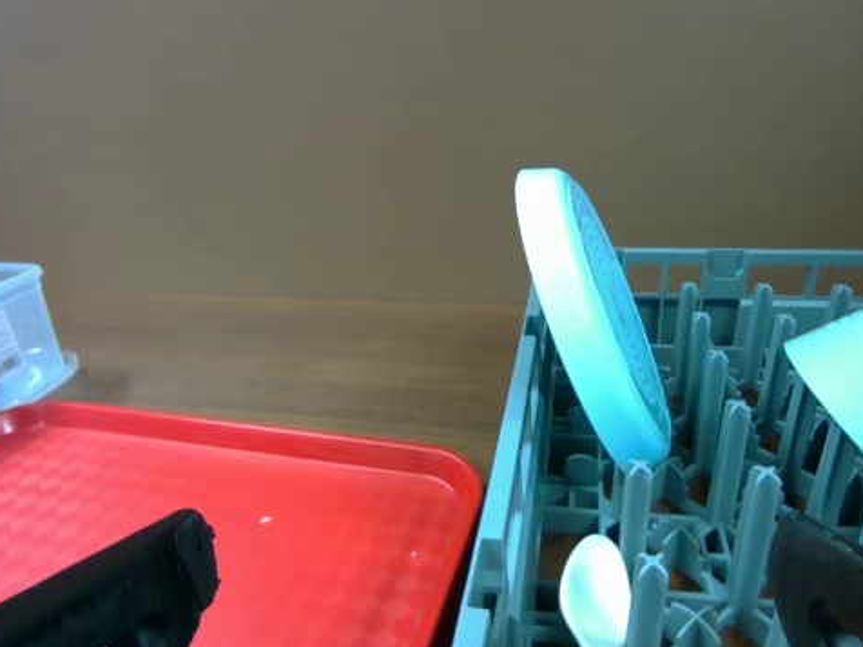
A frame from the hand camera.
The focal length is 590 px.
Q: Give the horizontal offset in the image from the fingertips to the red tray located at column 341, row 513. In m, please.
A: Left 0.093 m
Q: Suppose you drive the end effector forward by 0.091 m. Would you still come up short of the red tray?
A: Yes
